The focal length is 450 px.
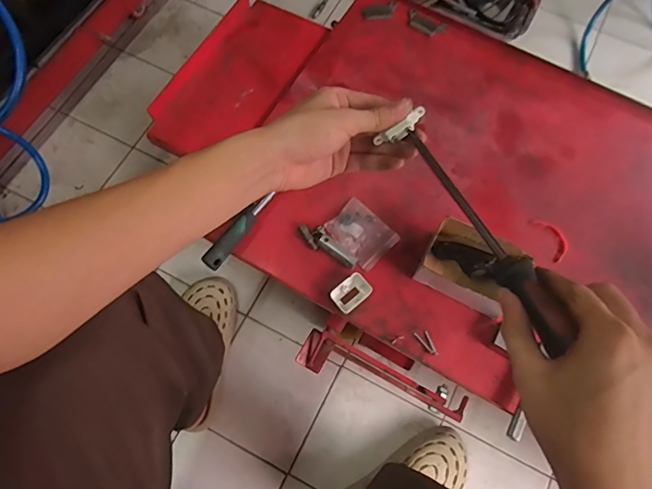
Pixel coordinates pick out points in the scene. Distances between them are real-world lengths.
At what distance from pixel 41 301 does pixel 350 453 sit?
0.627 metres

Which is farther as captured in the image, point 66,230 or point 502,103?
point 502,103

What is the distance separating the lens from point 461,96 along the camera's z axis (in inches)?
30.58

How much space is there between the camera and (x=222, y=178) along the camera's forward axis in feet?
1.083

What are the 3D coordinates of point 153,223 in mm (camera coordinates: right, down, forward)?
(-117, -14, 304)

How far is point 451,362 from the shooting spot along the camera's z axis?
64.1cm

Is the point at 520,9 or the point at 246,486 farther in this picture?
the point at 520,9

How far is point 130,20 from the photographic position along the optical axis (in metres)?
1.029

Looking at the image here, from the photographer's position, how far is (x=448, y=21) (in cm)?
82.8

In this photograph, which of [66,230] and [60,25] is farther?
[60,25]

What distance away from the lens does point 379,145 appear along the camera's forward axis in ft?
1.305

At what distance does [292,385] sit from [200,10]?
89.3cm

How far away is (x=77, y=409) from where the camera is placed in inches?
12.25

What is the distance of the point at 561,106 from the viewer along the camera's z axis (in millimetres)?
766

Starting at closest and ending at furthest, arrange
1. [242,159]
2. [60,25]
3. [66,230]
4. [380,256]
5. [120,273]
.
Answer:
[66,230]
[120,273]
[242,159]
[380,256]
[60,25]

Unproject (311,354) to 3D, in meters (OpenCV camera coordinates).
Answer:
(-0.022, 0.173, 0.700)

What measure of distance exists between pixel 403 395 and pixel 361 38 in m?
0.654

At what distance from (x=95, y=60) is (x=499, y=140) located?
2.833 feet

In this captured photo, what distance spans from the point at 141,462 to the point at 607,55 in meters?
1.184

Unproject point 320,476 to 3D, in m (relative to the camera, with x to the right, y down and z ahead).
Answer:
(-0.009, 0.389, 0.744)

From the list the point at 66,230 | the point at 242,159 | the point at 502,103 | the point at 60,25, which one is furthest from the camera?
the point at 60,25

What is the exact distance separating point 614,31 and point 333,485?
1.137 metres

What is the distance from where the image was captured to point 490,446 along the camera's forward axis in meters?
0.757
